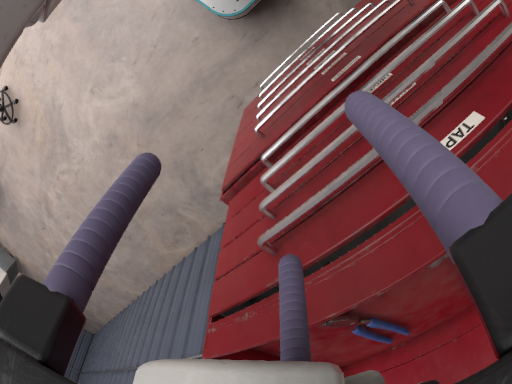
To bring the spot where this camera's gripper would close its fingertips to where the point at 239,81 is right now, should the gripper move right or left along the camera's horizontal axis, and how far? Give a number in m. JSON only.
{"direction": "left", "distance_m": 0.108}

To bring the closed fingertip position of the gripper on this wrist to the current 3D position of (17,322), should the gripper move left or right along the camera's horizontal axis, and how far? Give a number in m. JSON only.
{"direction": "left", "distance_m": 0.072}

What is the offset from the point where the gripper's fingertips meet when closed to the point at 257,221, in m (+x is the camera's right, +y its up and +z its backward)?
(-0.002, -0.064, -0.356)

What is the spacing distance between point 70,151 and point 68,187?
44.8 cm

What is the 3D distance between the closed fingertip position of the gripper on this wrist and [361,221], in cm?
18.8

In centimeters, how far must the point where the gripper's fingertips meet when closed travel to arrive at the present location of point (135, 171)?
7.0

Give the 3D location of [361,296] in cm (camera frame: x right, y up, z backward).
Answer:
(11.1, -11.0, -22.8)

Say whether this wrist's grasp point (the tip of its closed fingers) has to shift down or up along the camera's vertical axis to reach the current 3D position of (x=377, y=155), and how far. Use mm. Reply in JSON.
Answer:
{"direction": "up", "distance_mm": 39}

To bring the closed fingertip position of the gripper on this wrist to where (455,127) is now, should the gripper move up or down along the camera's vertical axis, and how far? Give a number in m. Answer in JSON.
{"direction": "up", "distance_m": 0.073}

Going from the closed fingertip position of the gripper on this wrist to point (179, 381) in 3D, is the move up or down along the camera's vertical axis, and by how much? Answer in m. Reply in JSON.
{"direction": "down", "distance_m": 0.038}

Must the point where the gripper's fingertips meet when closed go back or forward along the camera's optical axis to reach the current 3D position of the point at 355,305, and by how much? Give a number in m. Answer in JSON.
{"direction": "forward", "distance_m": 0.088}

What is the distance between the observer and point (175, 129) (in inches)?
64.55

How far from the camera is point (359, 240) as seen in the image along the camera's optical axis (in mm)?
385

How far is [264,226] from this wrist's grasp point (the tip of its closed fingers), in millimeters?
324

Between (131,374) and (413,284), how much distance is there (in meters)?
2.542

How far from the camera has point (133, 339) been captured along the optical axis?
2.194 meters

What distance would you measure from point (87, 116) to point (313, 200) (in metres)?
1.968

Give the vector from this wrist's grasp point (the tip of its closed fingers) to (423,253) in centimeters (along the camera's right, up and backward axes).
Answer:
(15.9, -6.5, -5.8)

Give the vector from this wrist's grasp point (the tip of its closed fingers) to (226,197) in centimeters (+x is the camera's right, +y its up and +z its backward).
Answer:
(-9.0, -2.1, -57.3)

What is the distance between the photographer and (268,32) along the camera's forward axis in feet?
4.125
